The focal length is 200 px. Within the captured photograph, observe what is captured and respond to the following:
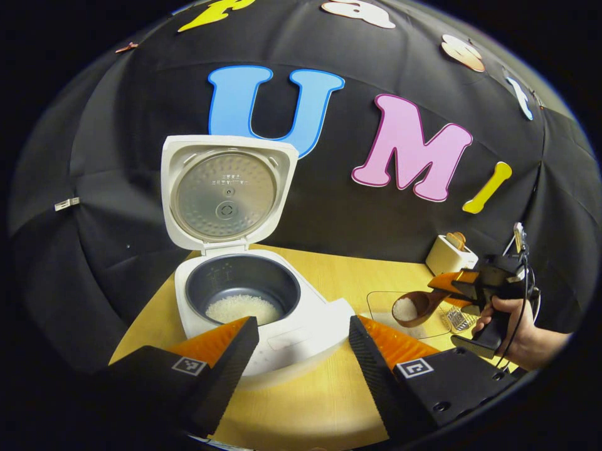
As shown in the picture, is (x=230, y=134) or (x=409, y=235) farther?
(x=409, y=235)

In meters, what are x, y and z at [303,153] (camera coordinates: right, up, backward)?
(0.005, 0.210, -0.482)

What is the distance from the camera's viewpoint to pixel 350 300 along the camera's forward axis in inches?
20.79

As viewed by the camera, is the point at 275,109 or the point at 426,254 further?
the point at 426,254

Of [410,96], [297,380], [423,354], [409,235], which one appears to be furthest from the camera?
[409,235]

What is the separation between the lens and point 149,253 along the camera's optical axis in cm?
60.2

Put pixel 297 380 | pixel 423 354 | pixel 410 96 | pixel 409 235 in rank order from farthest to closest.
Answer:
1. pixel 409 235
2. pixel 410 96
3. pixel 297 380
4. pixel 423 354

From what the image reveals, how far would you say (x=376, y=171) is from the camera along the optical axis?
0.510 meters

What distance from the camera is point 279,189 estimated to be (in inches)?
15.82

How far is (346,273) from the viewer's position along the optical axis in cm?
65.4

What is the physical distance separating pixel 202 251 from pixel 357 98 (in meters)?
0.539

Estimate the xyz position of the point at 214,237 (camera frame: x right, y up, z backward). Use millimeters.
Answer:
(-179, -26, -386)

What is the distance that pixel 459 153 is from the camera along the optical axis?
0.440 metres

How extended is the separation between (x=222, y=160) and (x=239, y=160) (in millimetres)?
30

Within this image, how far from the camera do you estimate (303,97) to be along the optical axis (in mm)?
390

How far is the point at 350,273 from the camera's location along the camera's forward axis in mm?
659

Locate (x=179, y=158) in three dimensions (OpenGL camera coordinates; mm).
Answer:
(-187, 119, -253)

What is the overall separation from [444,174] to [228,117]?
0.643 metres

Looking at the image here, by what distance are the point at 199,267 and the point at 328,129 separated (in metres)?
0.456

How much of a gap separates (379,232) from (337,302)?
45.5 centimetres

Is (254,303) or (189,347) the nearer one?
(189,347)

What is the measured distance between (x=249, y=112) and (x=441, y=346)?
857 millimetres

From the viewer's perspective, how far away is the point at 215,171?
1.005ft
